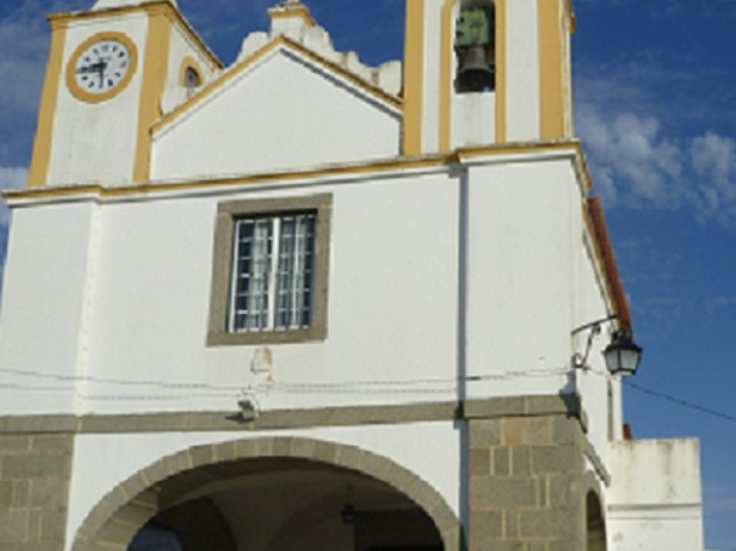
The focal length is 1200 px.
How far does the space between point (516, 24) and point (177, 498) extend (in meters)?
6.00

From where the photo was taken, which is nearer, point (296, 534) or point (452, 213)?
point (452, 213)

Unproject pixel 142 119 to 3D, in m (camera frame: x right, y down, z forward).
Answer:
(-2.41, -1.67, 13.05)

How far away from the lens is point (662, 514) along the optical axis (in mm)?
14461

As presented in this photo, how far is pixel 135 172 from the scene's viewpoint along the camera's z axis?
1289 centimetres

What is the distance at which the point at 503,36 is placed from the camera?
12.1m

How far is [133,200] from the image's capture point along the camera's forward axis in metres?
12.8

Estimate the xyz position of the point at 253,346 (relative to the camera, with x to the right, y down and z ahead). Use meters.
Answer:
(-1.12, 0.70, 11.88)

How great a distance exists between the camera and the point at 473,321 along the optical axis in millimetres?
11090

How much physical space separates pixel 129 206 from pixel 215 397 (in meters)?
2.40

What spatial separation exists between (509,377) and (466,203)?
180 cm

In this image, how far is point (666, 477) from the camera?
14.6m

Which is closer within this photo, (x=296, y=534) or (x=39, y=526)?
(x=39, y=526)

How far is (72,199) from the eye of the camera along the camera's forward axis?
1285 centimetres

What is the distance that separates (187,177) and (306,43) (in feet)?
6.32

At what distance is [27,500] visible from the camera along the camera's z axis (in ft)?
39.0

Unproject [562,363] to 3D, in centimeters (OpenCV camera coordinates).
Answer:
(175, 79, 1070)

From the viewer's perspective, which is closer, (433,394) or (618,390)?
(433,394)

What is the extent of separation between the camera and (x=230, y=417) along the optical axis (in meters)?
11.7

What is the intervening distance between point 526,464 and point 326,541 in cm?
581

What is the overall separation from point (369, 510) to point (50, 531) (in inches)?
196
